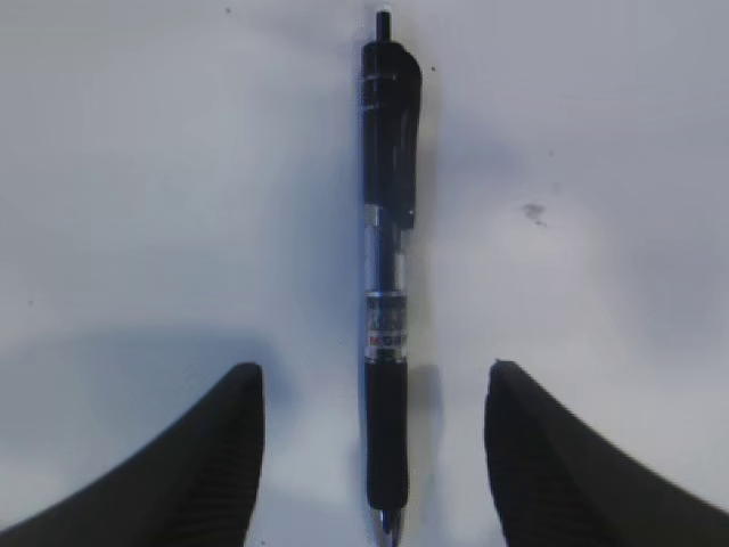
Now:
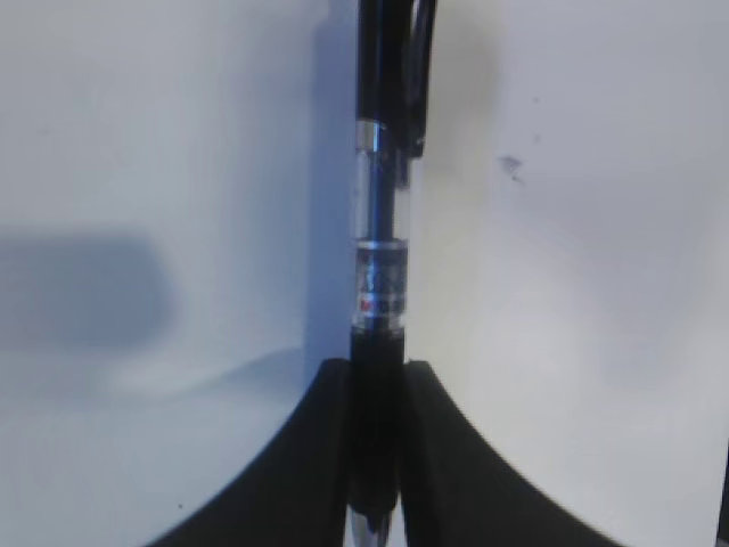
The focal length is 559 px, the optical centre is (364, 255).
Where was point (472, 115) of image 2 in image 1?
[490, 172]
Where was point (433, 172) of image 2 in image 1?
[460, 224]
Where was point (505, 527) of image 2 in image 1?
on the gripper
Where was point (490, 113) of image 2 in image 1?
[506, 167]
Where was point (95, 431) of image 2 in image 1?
hidden
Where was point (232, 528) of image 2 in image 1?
on the gripper
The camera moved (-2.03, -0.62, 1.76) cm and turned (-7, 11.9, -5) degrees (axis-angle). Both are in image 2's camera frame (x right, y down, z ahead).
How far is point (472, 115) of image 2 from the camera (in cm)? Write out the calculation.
In image 1: (490, 172)
Lens distortion: small
Without the rotation = (490, 172) rotated by (7, -11.9, 5) degrees = (383, 110)
Shift in x = 383 - 472 = -89 px
Pixels from centre = 383 - 364 = 19 px
Depth = (focal length · move right - pixels from centre · move ahead) / shift = (559 · (-2.03) - 19 · 1.76) / (-89) = (-1134.77 - 33.44) / (-89) = -1168.21 / (-89) = 13.1 cm
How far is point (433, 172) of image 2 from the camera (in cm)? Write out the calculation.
In image 1: (460, 224)
Lens distortion: small
Without the rotation = (460, 224) rotated by (7, -11.9, 5) degrees = (349, 159)
Shift in x = 349 - 433 = -84 px
Pixels from centre = 349 - 364 = -15 px
Depth = (focal length · move right - pixels from centre · move ahead) / shift = (559 · (-2.03) - (-15) · 1.76) / (-84) = (-1134.77 - (-26.4)) / (-84) = -1108.37 / (-84) = 13.2 cm
